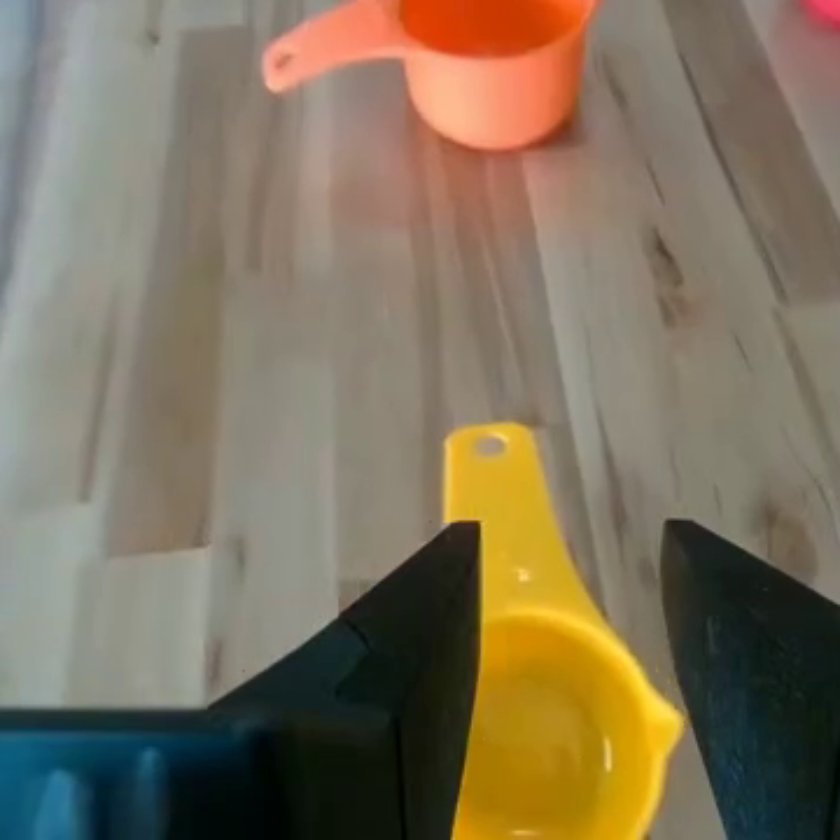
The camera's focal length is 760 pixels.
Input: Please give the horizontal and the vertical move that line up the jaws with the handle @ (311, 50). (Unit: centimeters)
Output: About 9.6 cm left and 9.7 cm up.
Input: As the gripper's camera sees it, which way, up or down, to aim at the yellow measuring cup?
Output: Direction: down.
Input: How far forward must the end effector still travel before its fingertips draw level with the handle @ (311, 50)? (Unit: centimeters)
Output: About 25.6 cm, forward only.
